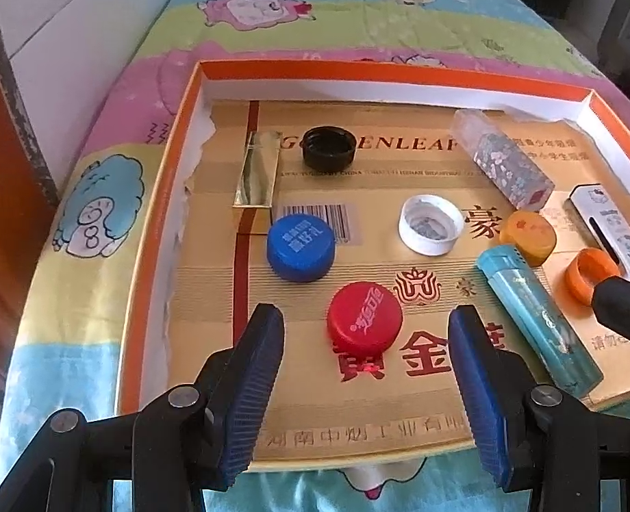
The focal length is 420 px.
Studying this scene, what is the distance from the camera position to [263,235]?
198mm

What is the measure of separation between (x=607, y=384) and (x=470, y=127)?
0.170 metres

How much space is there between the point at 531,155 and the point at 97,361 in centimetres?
28.2

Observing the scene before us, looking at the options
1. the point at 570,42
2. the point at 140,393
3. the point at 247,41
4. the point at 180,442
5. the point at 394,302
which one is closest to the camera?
the point at 180,442

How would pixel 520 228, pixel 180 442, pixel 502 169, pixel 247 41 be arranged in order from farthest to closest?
1. pixel 247 41
2. pixel 502 169
3. pixel 520 228
4. pixel 180 442

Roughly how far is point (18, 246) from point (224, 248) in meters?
0.131

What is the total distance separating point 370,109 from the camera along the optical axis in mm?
268

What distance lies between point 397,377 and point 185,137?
0.533 ft

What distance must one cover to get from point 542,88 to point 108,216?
0.305m

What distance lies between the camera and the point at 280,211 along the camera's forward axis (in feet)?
0.681

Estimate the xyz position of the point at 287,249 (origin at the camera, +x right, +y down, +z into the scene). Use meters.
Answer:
(-0.011, -0.003, 0.176)

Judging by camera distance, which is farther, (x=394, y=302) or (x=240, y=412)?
(x=394, y=302)

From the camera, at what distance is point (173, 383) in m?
0.157

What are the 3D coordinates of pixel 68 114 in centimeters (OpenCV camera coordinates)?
(-17.6, -9.1, 24.6)

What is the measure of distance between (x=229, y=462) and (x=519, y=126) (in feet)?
0.955

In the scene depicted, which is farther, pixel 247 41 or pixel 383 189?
pixel 247 41

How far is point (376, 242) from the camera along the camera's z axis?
0.652ft

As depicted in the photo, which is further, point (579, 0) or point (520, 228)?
point (579, 0)

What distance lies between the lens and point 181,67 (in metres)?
0.301

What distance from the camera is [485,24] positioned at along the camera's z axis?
1.335ft

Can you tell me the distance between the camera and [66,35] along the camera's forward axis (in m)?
0.223

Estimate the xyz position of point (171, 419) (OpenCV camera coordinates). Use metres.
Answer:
(-0.028, 0.032, 0.075)

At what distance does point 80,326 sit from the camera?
168 mm
